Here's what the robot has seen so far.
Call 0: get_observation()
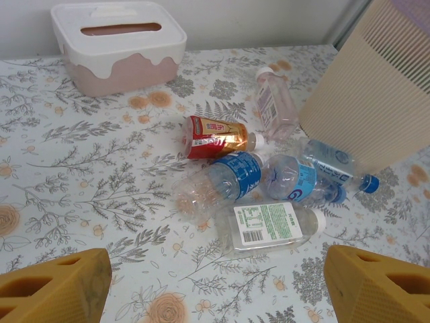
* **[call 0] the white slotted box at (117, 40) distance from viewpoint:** 0.397 m.
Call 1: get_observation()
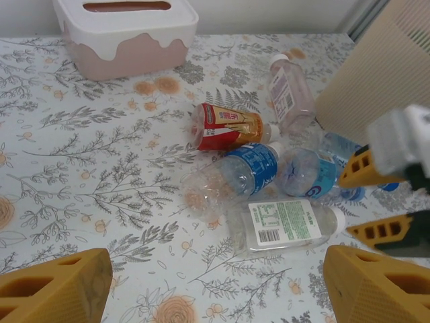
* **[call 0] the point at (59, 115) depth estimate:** 0.399 m.
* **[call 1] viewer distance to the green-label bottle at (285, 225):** 0.329 m.
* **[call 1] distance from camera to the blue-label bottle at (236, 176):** 0.317 m.
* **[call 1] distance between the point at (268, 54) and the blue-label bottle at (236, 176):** 0.385 m.
